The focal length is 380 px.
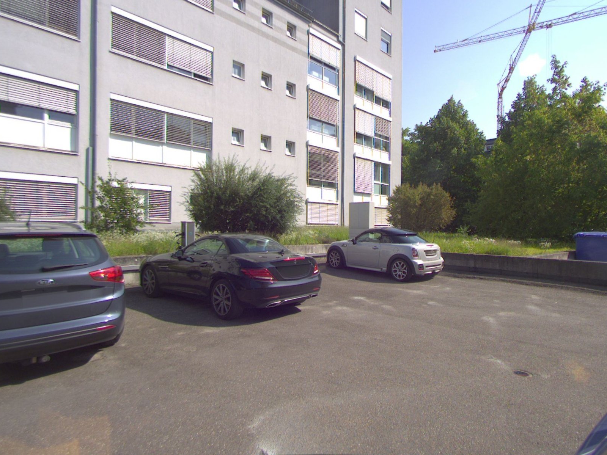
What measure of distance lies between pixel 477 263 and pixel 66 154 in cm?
1361

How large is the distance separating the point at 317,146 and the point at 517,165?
1045 centimetres

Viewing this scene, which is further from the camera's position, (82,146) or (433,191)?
(433,191)

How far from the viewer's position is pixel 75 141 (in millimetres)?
13225

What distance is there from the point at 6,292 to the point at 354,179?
21787 mm

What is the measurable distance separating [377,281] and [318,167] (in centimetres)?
1567

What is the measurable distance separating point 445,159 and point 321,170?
21.7 m

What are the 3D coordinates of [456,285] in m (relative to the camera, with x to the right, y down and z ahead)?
(3.75, 1.37, 9.06)

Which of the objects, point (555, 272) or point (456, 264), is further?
point (456, 264)

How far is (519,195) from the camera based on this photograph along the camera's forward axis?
18.5 meters

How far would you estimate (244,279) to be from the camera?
18.7ft

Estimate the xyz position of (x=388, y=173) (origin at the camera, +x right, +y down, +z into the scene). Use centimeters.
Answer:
(624, -380, 2741)

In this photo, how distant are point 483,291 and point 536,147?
13085 millimetres

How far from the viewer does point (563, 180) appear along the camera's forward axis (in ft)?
54.0

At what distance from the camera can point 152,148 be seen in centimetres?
1510

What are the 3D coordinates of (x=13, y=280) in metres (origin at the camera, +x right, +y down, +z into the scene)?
(-2.61, 0.46, 3.52)

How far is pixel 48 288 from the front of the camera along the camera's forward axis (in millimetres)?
3709

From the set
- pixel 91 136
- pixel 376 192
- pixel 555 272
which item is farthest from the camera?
pixel 376 192

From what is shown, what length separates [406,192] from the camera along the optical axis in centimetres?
2205

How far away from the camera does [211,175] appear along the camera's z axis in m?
13.2

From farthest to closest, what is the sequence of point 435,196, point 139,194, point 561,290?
point 435,196 > point 139,194 > point 561,290

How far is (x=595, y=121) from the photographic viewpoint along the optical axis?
16373 mm

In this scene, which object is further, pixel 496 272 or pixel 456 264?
pixel 456 264
